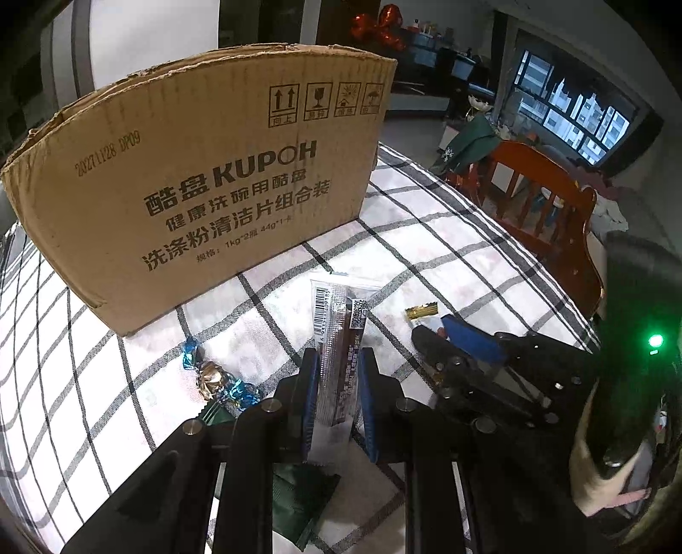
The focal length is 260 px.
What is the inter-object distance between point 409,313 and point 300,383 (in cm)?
12.0

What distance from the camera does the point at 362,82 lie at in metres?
0.12

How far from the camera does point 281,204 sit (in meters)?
0.17

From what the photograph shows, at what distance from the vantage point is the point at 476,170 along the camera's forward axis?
1.322 feet

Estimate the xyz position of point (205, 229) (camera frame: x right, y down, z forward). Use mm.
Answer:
(-78, -36, 138)

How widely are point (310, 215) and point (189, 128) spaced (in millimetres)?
118

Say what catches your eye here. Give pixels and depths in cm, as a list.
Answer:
- long brown-and-silver snack bar (339, 341): 11.9 cm
- brown cardboard box (205, 183): 11.5 cm

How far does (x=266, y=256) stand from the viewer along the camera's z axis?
19.9cm

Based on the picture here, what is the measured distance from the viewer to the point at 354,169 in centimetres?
18.4

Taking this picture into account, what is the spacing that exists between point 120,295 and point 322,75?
0.566 feet

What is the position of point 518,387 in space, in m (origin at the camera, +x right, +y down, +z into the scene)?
(0.148, 0.079, 0.167)

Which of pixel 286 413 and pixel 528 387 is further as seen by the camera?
pixel 528 387

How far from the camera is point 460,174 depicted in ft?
1.40

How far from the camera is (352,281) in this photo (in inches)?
4.73

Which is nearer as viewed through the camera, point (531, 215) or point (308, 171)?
point (308, 171)

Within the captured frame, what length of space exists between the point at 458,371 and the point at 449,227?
191 mm

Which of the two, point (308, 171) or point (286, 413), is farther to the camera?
point (308, 171)

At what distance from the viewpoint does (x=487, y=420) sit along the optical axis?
0.217 feet
